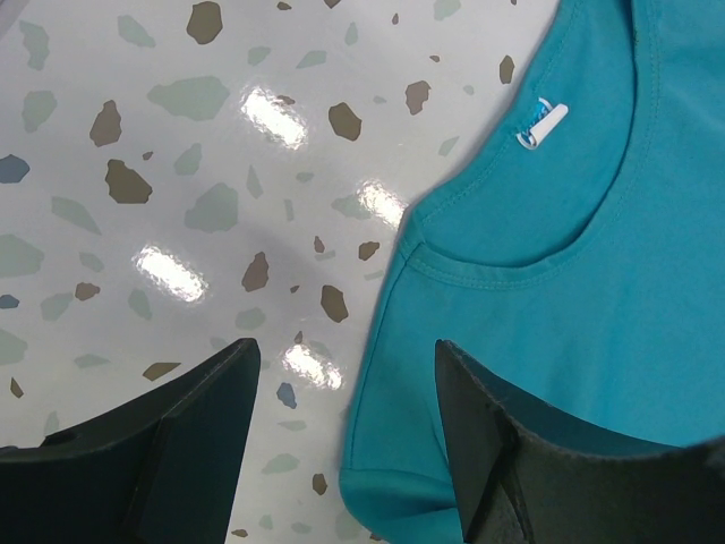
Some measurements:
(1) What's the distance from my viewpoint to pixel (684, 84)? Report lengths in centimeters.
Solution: 24.5cm
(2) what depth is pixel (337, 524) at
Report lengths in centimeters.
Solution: 25.6cm
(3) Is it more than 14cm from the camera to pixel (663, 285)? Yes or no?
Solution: yes
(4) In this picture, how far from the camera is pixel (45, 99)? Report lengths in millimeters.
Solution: 191mm
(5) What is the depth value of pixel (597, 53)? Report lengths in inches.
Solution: 9.2in
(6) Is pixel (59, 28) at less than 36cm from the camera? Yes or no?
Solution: yes
